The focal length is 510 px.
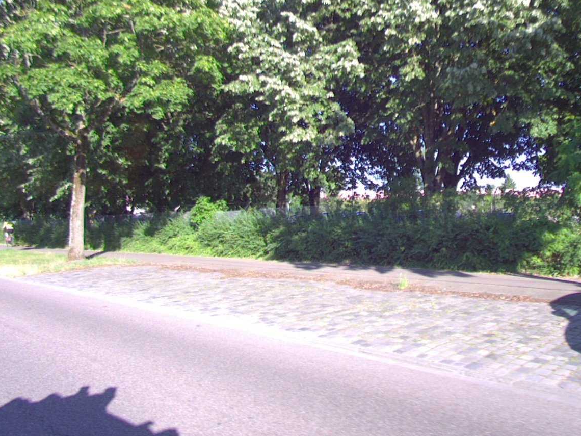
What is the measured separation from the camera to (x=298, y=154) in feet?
69.3

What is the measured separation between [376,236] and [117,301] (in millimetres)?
7169

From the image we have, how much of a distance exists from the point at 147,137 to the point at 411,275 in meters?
21.9

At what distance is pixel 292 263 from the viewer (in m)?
17.8

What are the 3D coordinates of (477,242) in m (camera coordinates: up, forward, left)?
(-0.63, 12.62, -4.81)

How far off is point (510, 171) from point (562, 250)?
59.9 ft

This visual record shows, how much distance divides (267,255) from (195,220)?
727 centimetres

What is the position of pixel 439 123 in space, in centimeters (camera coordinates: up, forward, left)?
(322, 1727, -520)

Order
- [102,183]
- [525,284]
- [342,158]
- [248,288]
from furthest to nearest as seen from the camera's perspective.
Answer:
[342,158], [102,183], [248,288], [525,284]

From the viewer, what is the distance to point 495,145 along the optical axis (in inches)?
965

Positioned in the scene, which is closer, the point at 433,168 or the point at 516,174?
the point at 433,168

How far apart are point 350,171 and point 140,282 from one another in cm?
2311

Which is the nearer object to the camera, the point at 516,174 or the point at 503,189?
the point at 503,189

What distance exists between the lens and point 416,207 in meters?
15.6

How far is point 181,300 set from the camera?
1139 cm

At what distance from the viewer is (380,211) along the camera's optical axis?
1635cm

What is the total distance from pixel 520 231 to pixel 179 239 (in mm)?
16555

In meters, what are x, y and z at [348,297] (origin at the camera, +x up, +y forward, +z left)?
(-1.64, 10.76, -1.24)

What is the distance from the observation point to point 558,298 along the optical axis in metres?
8.86

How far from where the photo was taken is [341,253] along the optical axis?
16.3m

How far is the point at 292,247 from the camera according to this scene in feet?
59.0

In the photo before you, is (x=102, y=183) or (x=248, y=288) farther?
(x=102, y=183)

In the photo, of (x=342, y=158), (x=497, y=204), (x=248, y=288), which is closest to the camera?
(x=248, y=288)
